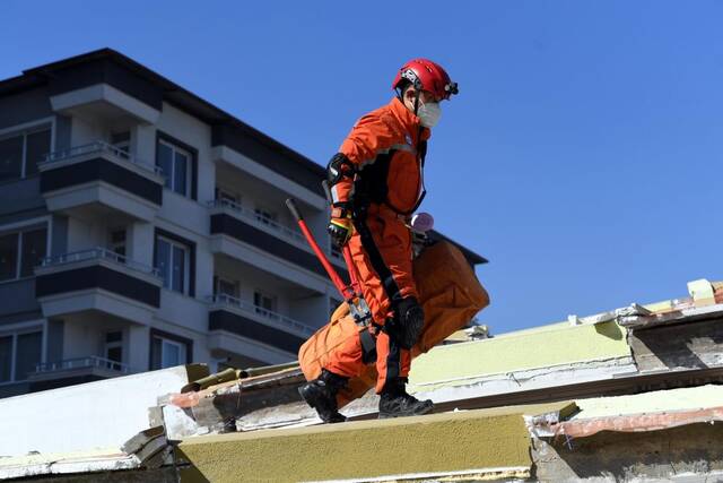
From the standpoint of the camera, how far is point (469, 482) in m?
5.44

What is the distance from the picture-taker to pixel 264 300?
1720 inches

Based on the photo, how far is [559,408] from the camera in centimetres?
533

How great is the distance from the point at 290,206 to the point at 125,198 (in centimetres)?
2865

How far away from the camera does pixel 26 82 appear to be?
36.7m

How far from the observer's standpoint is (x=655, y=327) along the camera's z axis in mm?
7773

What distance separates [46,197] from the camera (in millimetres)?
35656

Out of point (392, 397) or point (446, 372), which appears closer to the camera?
point (392, 397)

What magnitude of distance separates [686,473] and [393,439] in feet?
4.34

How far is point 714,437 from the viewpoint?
4887 millimetres

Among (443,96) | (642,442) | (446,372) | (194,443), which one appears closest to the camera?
(642,442)

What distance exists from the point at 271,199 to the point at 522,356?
3553 cm

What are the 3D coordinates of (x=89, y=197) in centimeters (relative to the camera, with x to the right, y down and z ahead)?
(-739, -120, 3478)

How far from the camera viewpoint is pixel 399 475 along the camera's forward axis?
5.62 meters

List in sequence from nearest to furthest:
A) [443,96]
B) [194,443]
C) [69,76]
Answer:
1. [194,443]
2. [443,96]
3. [69,76]

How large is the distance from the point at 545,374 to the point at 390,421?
9.28ft

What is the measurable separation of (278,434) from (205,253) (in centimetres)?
3382

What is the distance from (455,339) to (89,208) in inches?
1064

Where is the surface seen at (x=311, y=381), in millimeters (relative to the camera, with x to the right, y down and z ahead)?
(-282, 785, 7164)

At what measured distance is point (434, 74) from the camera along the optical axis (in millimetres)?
7242

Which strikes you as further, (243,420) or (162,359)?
(162,359)

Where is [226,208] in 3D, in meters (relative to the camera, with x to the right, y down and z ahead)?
(-4.21, -1.02, 39.88)

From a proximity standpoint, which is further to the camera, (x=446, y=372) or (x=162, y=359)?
(x=162, y=359)
